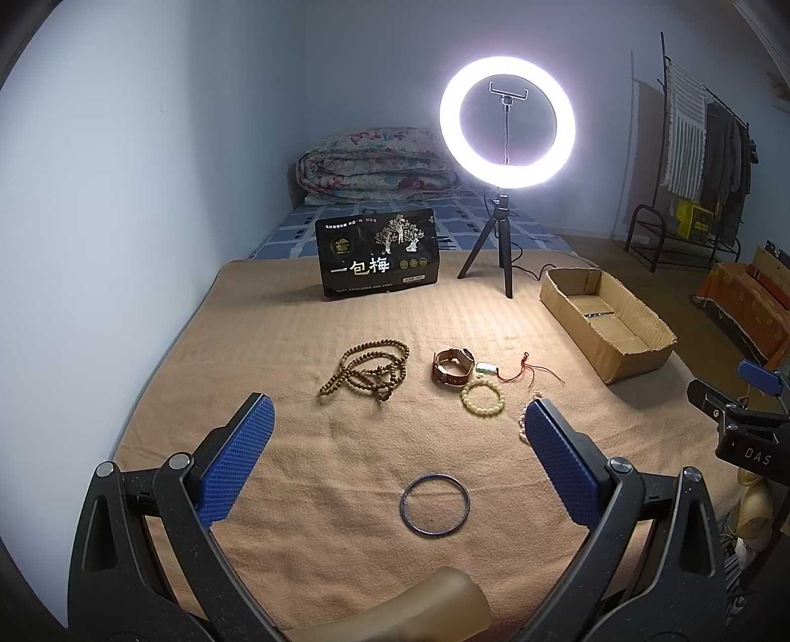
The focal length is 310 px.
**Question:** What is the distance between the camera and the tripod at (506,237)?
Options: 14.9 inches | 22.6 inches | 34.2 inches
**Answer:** 22.6 inches

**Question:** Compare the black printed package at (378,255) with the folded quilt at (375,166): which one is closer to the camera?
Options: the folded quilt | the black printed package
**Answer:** the black printed package

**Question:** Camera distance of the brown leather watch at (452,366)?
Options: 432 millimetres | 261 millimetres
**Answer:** 432 millimetres

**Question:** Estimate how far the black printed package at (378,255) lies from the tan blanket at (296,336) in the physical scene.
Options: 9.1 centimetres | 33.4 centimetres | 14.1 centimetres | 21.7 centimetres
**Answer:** 21.7 centimetres

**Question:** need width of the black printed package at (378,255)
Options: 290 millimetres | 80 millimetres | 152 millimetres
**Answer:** 152 millimetres

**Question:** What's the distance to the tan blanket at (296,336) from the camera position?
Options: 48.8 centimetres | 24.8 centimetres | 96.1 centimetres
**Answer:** 48.8 centimetres

